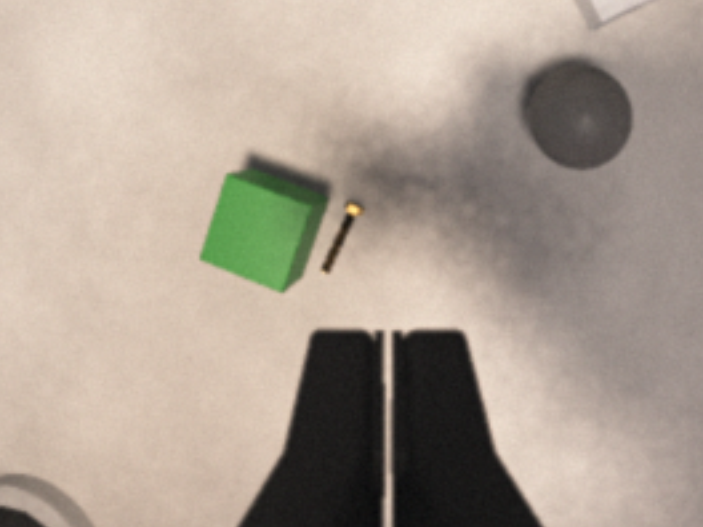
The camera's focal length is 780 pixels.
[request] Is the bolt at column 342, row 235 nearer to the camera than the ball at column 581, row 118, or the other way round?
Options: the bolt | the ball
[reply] the ball
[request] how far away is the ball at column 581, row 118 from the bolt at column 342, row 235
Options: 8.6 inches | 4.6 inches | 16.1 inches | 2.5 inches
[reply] 4.6 inches
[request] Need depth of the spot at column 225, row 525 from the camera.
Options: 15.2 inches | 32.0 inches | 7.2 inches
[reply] 15.2 inches
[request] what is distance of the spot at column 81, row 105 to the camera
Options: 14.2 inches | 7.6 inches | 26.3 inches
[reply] 14.2 inches
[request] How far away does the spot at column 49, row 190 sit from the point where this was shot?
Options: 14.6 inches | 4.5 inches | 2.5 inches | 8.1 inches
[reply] 14.6 inches
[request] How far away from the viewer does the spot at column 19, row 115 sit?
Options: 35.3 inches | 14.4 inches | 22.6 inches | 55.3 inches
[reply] 14.4 inches
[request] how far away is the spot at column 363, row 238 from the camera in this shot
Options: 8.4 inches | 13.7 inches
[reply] 13.7 inches
